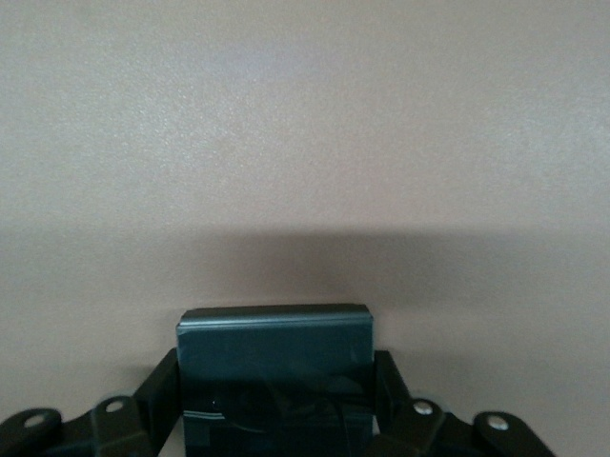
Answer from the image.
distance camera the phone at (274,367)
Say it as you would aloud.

Thirteen centimetres

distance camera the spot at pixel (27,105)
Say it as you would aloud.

Fourteen centimetres

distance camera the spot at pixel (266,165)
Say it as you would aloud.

Fourteen centimetres

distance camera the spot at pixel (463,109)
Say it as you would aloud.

Fifteen centimetres

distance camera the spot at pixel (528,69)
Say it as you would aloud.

Fifteen centimetres

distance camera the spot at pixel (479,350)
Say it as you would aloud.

Fifteen centimetres

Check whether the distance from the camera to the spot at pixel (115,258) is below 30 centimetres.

Yes

